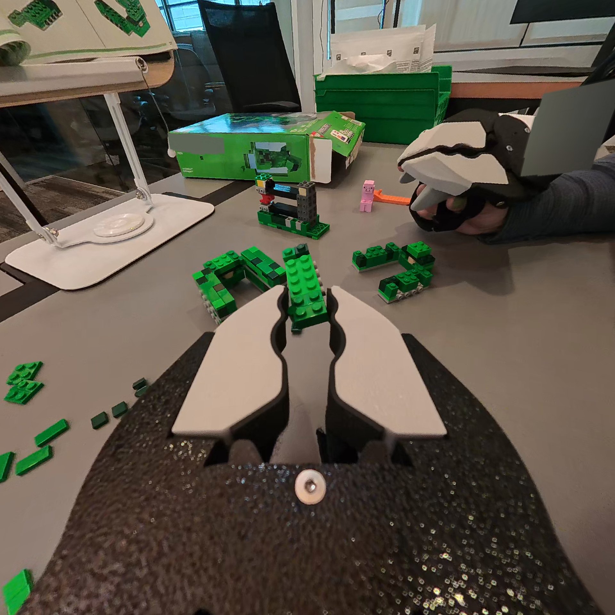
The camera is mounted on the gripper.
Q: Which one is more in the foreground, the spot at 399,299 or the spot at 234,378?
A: the spot at 234,378
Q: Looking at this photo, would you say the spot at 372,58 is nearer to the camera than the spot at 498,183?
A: no
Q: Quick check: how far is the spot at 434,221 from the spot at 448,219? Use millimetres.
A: approx. 16 mm
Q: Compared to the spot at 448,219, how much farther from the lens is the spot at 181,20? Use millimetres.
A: approx. 3770 mm
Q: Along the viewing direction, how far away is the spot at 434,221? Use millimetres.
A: approx. 275 mm
